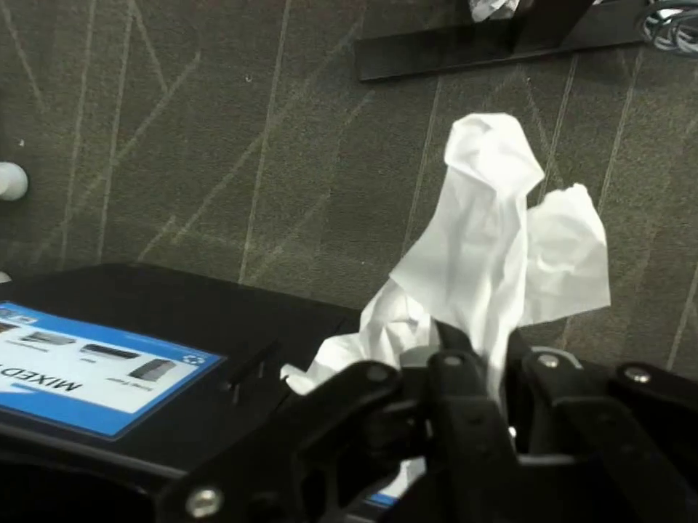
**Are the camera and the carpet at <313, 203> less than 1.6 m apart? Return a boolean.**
True

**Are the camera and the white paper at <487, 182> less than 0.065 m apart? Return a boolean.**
False

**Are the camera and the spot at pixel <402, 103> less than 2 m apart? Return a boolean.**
True

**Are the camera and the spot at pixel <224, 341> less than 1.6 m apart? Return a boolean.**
True

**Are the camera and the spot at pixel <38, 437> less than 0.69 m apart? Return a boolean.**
True

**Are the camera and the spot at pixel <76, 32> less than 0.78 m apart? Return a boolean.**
False

